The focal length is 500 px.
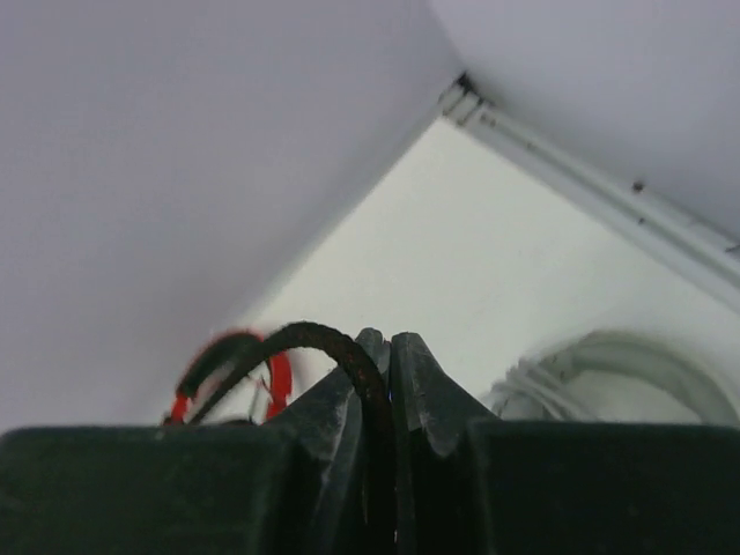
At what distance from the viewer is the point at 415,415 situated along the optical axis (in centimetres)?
7.9

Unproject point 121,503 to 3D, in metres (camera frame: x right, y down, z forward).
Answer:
(-0.015, 0.014, 0.031)

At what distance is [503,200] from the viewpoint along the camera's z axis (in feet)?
1.667

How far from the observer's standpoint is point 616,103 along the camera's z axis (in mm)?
395

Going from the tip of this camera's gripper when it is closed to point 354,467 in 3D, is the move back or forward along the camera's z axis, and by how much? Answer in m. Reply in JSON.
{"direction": "back", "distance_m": 0.082}

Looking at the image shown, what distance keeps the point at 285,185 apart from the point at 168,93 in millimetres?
162

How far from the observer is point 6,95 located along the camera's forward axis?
0.409 meters

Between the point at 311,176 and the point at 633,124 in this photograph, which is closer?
the point at 633,124

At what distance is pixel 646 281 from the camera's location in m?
0.400

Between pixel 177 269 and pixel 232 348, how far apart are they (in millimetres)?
112

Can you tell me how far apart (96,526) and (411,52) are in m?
0.604

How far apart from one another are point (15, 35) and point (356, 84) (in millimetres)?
305

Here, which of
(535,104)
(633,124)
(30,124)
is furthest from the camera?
(535,104)

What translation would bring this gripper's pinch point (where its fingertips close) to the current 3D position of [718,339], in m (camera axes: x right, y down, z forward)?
(0.254, 0.028, 0.207)

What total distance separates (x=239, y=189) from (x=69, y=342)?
254 mm

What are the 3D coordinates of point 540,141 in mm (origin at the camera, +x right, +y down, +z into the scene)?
(183, -145, 526)

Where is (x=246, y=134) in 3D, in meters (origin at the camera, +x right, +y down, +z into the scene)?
(-0.127, -0.148, 0.528)

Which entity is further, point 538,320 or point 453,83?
point 453,83

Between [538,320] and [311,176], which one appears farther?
[311,176]

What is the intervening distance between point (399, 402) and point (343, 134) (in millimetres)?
531

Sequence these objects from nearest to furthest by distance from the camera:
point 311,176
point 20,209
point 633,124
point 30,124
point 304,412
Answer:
point 304,412 < point 633,124 < point 30,124 < point 20,209 < point 311,176

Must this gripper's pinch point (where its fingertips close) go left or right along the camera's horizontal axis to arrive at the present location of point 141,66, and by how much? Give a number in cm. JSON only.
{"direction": "left", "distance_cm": 20.3}

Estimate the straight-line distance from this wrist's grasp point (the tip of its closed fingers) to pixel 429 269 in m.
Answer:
0.382

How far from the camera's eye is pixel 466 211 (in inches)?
20.83

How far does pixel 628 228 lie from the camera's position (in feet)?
1.409

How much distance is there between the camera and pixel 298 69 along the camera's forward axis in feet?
1.685

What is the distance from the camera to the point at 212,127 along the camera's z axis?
506 mm
